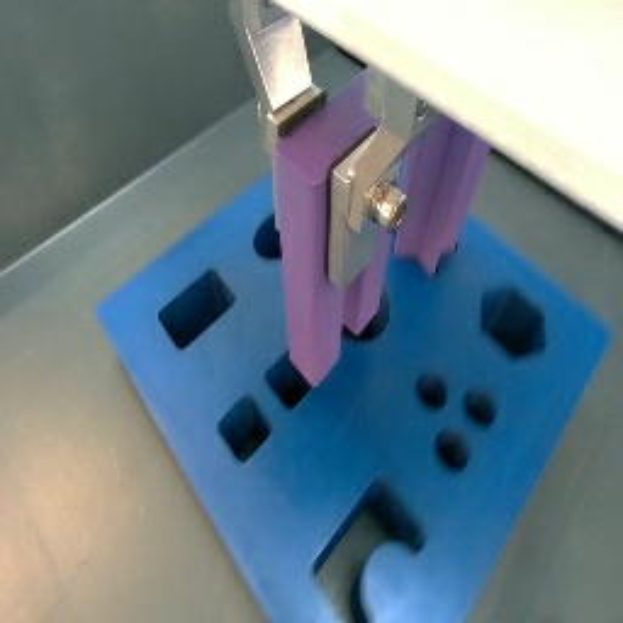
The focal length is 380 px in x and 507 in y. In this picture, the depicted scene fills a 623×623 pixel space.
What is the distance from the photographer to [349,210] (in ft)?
0.40

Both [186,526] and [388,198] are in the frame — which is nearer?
[388,198]

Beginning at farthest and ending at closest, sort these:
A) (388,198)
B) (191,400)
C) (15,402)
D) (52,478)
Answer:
(15,402) > (52,478) > (191,400) > (388,198)

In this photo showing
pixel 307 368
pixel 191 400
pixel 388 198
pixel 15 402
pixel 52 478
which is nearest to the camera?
pixel 388 198

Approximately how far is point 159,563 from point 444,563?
156 millimetres

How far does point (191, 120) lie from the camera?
37.7cm

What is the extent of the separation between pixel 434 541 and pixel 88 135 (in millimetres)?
342

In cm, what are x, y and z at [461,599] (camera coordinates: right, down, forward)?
(7.0, 9.7, 16.8)

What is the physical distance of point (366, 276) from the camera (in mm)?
177

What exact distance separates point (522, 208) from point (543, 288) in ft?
0.43

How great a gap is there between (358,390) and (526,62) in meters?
0.16

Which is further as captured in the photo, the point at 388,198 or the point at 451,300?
the point at 451,300

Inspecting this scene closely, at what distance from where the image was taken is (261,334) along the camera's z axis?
0.23 meters

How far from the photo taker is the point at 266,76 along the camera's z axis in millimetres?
122

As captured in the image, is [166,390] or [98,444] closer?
[166,390]

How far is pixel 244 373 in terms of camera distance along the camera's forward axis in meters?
0.22

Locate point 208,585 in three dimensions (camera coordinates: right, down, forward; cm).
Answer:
(-5.4, 11.6, 21.2)

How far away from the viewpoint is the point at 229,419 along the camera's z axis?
8.27 inches

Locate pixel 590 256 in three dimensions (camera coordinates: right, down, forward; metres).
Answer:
(0.248, -0.036, 0.326)

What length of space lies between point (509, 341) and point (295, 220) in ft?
0.66

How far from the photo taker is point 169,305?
0.778 ft

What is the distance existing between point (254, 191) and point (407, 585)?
0.696 feet

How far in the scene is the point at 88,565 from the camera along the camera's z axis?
216mm
